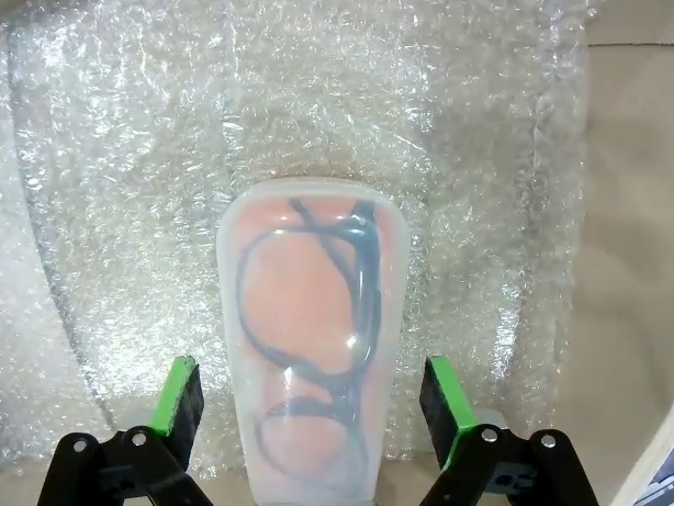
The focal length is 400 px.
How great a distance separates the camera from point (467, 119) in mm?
135

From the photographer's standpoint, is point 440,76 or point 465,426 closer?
point 465,426

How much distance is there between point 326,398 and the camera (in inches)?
5.37

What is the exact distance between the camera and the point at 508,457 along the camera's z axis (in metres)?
0.08

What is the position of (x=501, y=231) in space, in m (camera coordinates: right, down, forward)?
(0.066, -0.009, 0.150)

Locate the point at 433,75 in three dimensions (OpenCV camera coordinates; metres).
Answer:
(0.034, -0.064, 0.129)

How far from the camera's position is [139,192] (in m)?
0.14

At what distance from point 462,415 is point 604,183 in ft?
0.29

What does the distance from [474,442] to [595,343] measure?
0.07 metres

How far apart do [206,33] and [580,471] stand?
0.17 m

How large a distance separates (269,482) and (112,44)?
18.9cm

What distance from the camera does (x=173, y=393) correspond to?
10.6 cm

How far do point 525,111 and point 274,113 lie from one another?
0.09 m

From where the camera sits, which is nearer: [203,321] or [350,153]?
[350,153]

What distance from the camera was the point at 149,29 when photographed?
0.11 metres

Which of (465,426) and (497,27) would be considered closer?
(465,426)

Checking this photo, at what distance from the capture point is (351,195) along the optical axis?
0.414 feet

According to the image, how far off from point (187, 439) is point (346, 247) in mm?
77

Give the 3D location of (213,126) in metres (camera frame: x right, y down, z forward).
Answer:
(-0.043, -0.044, 0.130)

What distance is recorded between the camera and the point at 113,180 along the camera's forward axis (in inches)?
5.25

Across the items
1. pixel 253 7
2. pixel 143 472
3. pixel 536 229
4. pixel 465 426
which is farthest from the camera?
pixel 536 229

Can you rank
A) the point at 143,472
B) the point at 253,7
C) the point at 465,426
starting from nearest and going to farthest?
1. the point at 143,472
2. the point at 465,426
3. the point at 253,7

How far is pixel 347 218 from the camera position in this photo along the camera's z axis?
12.4 cm
